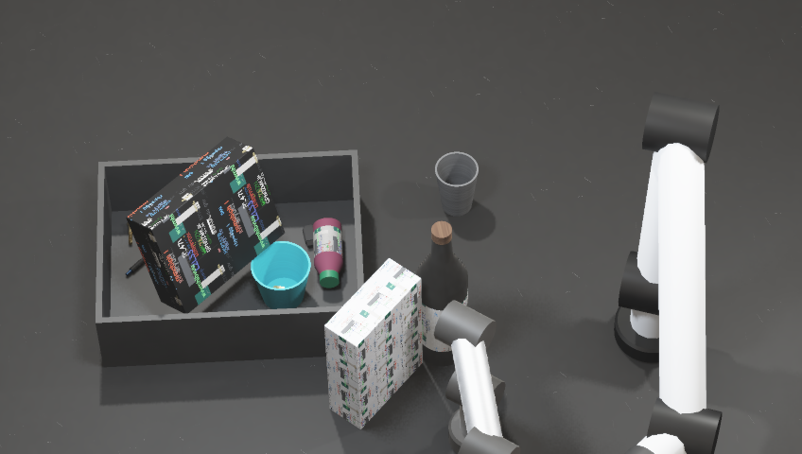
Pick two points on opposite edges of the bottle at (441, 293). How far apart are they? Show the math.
True size ≈ 6.8 cm
Opposite edges: (422, 293), (467, 293)
Size in the image = 467 - 422 = 45 px
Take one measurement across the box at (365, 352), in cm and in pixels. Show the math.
True size ≈ 21.0 cm
Opposite edges: (329, 392), (421, 292)
Size in the image = √((421 - 329)² + (392 - 292)²) = 136 px
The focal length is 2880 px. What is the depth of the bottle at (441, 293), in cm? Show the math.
Depth = focal length · true size / size in the image = 2880 · 6.8 / 45 = 435.2 cm
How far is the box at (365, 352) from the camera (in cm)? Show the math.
Depth = focal length · true size / size in the image = 2880 · 21.0 / 136 = 444.7 cm
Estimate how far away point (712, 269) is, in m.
4.451
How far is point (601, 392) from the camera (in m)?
4.322
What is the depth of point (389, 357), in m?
4.234
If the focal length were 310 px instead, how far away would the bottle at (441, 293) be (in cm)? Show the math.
Depth = focal length · true size / size in the image = 310 · 6.8 / 45 = 46.8 cm
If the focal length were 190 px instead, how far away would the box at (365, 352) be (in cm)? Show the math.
Depth = focal length · true size / size in the image = 190 · 21.0 / 136 = 29.3 cm
